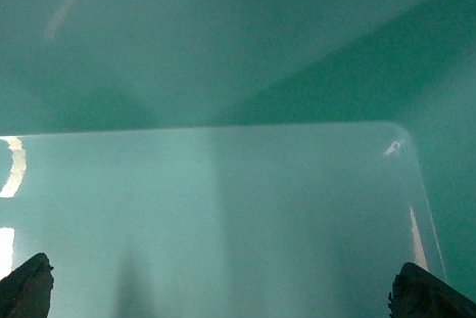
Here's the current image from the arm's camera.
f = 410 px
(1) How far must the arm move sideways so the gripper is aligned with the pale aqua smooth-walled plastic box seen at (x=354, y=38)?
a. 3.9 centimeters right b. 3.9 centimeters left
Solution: a.
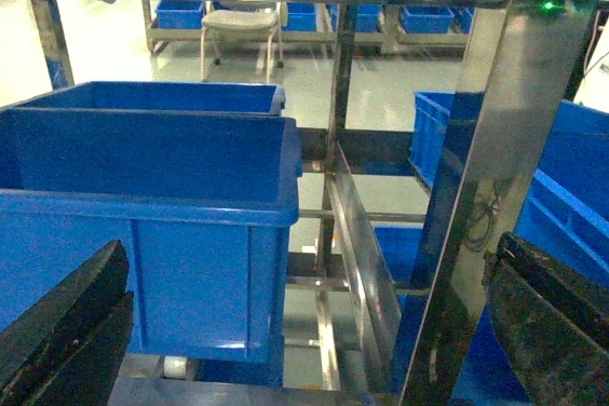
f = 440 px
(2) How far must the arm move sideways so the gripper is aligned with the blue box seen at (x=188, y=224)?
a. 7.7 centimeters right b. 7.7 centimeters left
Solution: b.
